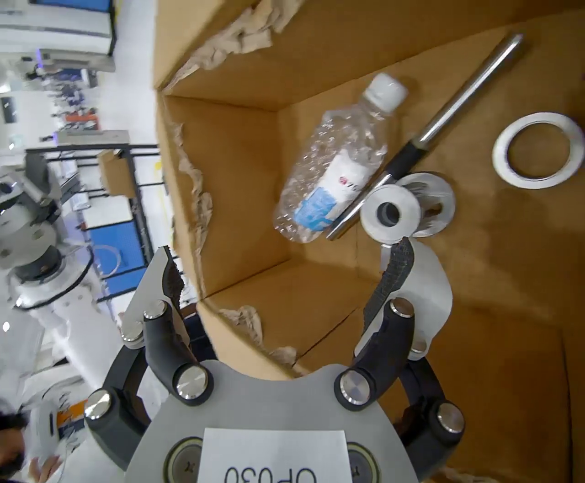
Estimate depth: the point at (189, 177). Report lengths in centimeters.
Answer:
25.5
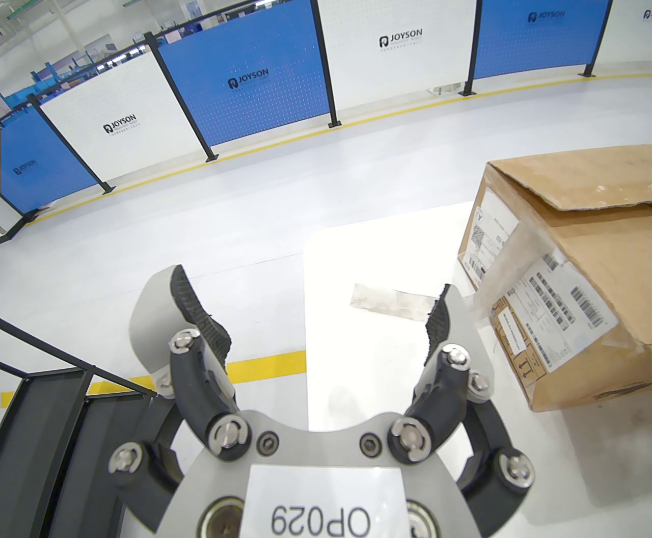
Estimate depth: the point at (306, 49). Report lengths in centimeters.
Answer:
213.9
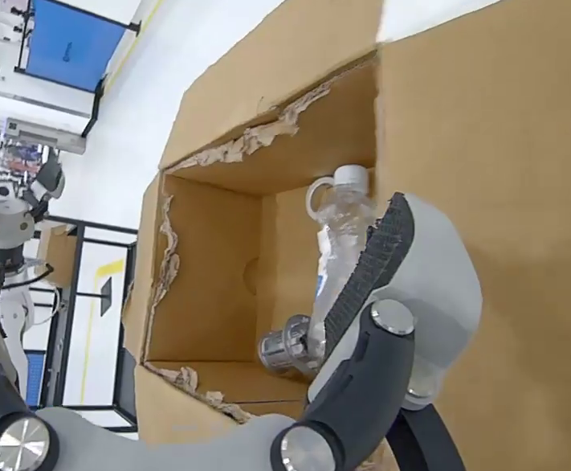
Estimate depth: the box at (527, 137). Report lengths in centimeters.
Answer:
18.6
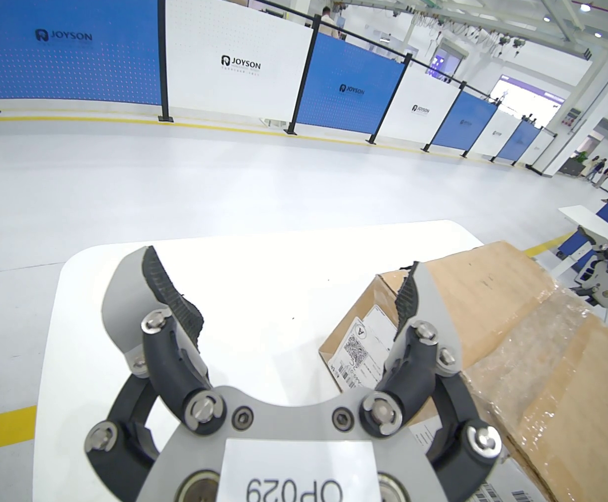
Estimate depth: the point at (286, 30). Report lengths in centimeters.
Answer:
221.5
